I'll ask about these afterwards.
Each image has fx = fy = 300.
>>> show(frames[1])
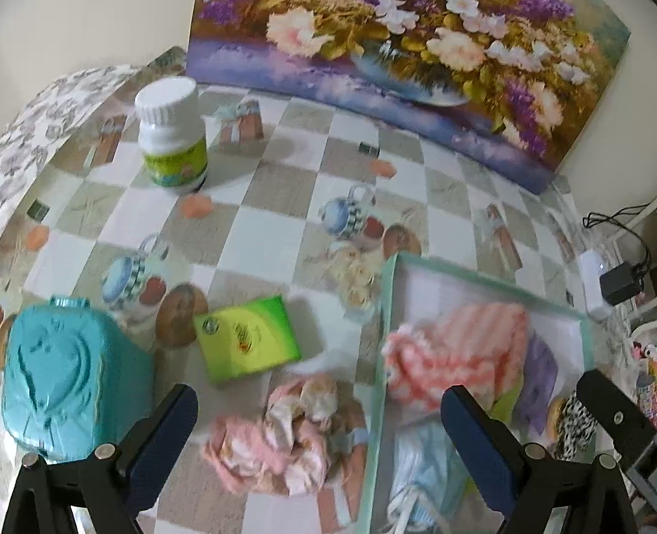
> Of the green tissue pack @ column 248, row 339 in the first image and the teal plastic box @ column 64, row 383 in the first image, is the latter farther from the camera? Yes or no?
No
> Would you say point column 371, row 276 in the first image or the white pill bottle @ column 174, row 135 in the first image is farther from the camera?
Point column 371, row 276 in the first image
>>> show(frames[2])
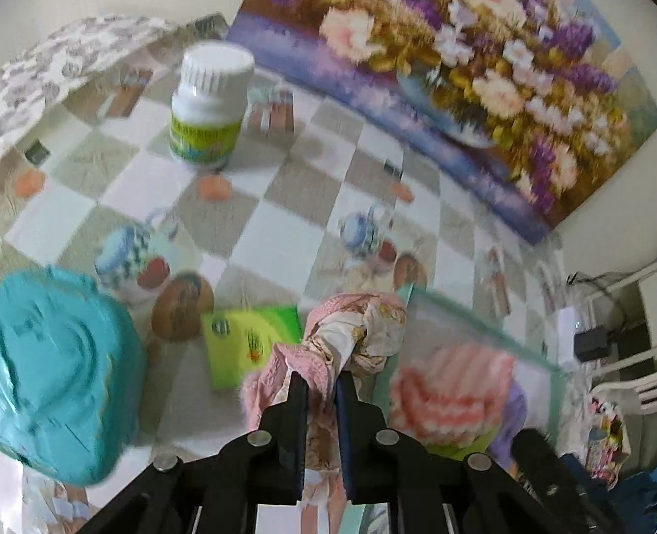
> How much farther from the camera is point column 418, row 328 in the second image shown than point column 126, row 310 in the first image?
0.062 m
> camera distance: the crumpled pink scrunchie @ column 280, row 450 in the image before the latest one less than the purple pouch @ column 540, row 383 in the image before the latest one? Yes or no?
Yes
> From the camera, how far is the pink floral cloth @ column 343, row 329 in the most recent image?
Approx. 0.115 m
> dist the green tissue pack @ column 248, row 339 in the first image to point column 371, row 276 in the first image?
Approx. 0.122 m
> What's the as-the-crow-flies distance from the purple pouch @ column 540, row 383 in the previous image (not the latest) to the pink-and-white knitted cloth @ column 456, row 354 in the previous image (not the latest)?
Approx. 0.115 m
